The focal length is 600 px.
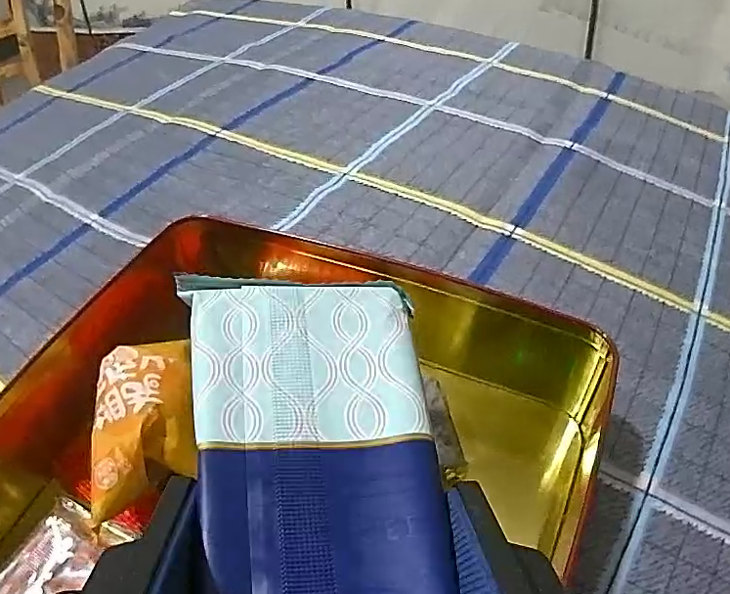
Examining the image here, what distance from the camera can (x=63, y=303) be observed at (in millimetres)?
271

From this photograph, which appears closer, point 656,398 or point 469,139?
point 656,398

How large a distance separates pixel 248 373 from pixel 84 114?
0.40 meters

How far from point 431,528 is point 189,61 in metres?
0.50

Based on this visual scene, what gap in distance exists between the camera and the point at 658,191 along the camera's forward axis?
13.26 inches

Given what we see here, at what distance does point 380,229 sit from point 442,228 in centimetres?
3.2

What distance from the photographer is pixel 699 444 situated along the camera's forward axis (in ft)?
0.69

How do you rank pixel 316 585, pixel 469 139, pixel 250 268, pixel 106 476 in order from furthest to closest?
pixel 469 139
pixel 250 268
pixel 106 476
pixel 316 585

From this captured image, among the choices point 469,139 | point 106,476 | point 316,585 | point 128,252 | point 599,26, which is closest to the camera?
point 316,585

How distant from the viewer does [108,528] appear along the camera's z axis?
0.558 ft

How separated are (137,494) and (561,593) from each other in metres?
0.13

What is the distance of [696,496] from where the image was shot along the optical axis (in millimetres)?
192

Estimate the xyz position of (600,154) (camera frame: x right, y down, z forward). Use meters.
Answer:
(0.154, -0.094, 0.365)

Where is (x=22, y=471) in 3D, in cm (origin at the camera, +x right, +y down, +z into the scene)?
(-12.1, 6.1, 18.3)

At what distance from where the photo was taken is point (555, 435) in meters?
0.21

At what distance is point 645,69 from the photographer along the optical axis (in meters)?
0.90

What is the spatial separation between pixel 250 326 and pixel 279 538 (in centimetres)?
5.0

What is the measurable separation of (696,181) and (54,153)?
1.461 ft

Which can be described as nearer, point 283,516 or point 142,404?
point 283,516

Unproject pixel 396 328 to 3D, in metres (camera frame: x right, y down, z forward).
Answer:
(0.007, 0.007, 0.142)

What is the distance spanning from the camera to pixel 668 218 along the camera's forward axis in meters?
0.32

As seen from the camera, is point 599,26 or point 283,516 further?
point 599,26

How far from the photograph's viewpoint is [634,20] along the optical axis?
859mm
